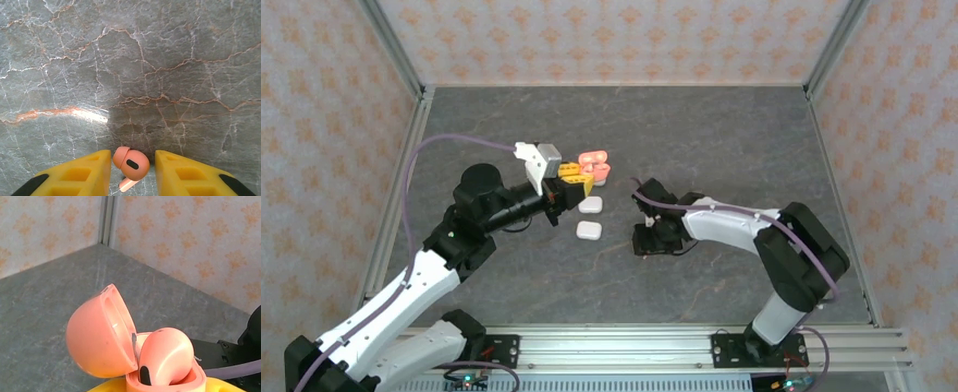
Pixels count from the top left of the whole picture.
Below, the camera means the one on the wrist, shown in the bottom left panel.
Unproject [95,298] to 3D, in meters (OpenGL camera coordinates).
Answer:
(-0.008, -0.001, -0.075)

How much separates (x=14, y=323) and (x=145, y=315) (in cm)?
25.8

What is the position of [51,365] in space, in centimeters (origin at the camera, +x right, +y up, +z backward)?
(-12.8, -11.5, -50.4)

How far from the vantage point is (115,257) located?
85.6 centimetres

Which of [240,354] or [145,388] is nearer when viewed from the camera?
[145,388]

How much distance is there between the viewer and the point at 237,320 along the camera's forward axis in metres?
0.685

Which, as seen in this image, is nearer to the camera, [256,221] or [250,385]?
[250,385]

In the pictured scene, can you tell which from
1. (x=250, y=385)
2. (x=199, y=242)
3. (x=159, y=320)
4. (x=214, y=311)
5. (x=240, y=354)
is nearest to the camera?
(x=250, y=385)

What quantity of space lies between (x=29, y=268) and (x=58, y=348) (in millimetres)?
285

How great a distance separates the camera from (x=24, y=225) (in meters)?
0.711

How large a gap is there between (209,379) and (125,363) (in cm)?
2.8

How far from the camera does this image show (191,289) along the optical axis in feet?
2.523

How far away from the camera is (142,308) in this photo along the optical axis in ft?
2.188

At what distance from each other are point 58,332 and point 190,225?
1.443 feet

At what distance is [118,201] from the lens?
0.886 metres

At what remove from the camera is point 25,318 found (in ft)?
1.932

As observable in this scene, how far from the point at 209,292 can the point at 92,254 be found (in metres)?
0.346

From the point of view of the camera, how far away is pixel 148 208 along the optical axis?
0.837 meters

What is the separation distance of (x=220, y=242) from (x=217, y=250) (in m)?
0.025

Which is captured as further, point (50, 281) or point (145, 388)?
point (50, 281)

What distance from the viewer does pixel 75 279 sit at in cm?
73.1

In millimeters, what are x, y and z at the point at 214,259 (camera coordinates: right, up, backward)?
(225, 92, -773)

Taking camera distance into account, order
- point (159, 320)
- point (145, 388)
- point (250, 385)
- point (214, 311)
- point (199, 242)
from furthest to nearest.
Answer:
point (199, 242)
point (214, 311)
point (159, 320)
point (250, 385)
point (145, 388)
